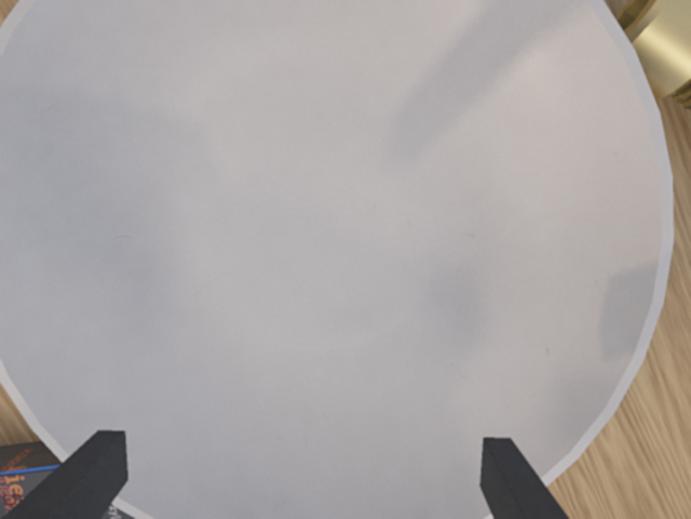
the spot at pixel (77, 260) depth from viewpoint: 154 millimetres.
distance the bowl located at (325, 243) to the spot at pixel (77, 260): 77 millimetres.
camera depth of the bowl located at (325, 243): 165 millimetres.
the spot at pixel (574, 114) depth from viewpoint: 136 millimetres.
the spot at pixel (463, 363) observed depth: 165 millimetres.
